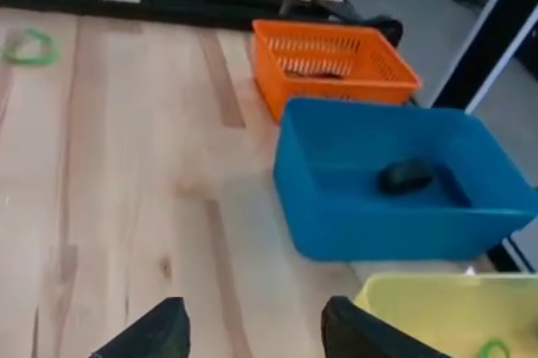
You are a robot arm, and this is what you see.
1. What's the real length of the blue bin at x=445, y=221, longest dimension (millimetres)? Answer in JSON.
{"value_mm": 195}
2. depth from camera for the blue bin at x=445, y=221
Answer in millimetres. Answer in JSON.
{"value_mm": 316}
